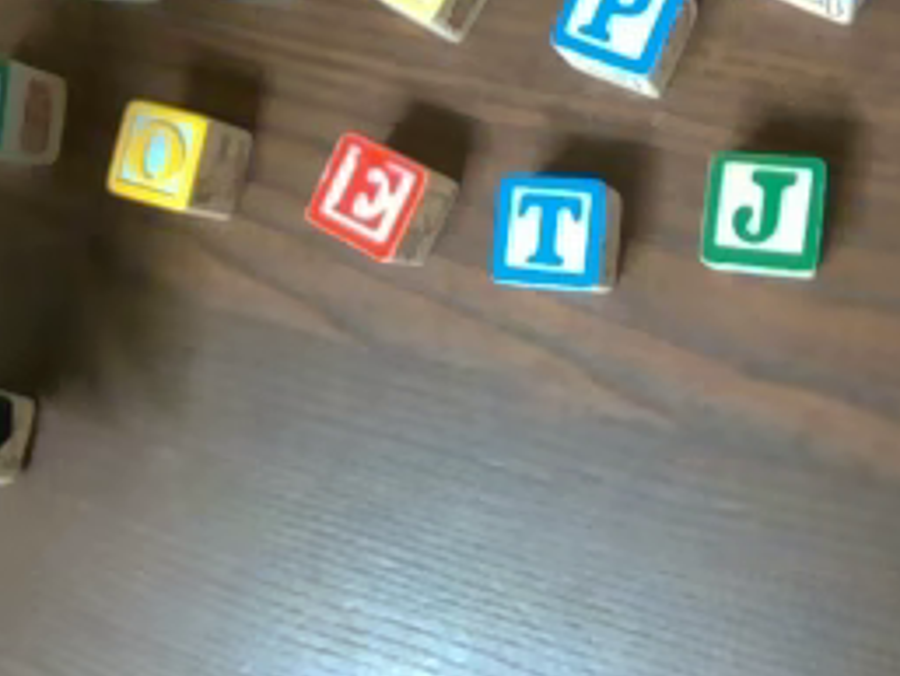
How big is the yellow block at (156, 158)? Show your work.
True size ~ 2.9 cm
Opposite edges: (145, 200), (171, 109)
Apparent size = sqrt((171 - 145)**2 + (200 - 109)**2) = 95 px
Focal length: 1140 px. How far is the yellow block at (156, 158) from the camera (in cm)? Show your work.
Distance = focal length * true size / apparent size = 1140 * 2.9 / 95 = 34.8 cm
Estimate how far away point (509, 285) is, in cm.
34.9
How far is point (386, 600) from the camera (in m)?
0.36
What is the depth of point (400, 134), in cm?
36.1
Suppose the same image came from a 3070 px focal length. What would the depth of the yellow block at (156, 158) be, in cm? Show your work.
Distance = focal length * true size / apparent size = 3070 * 2.9 / 95 = 93.7 cm
